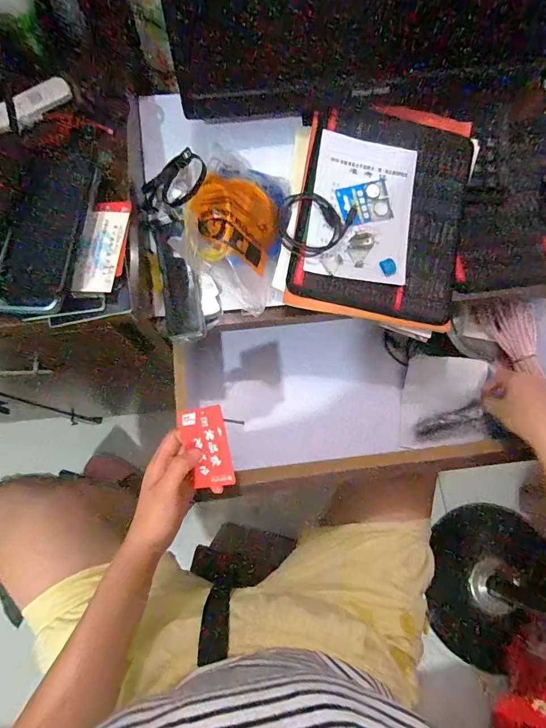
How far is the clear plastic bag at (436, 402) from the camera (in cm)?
56.3
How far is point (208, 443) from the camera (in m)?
0.412
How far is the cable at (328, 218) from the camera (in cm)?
46.0
